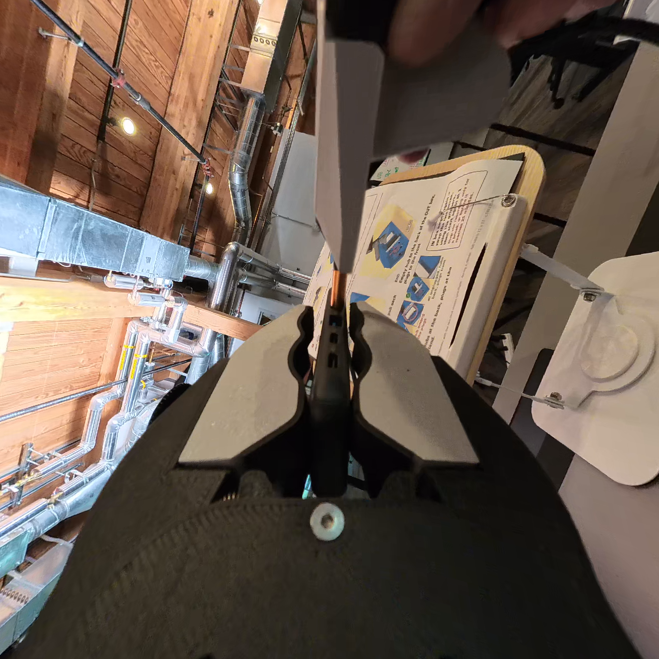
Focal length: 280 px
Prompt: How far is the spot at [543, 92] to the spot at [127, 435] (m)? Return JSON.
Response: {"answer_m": 5.3}

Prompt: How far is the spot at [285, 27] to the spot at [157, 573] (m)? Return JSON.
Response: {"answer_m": 4.2}

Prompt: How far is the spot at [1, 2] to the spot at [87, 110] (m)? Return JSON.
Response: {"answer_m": 0.6}

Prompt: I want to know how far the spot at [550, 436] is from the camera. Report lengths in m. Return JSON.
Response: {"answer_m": 0.3}

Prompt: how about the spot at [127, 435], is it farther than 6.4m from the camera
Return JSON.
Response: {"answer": false}

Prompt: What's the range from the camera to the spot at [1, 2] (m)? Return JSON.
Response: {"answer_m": 1.5}

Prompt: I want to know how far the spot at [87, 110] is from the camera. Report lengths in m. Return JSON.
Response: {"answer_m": 2.1}

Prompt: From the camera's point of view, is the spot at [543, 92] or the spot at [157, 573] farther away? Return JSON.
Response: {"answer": "spot at [543, 92]"}

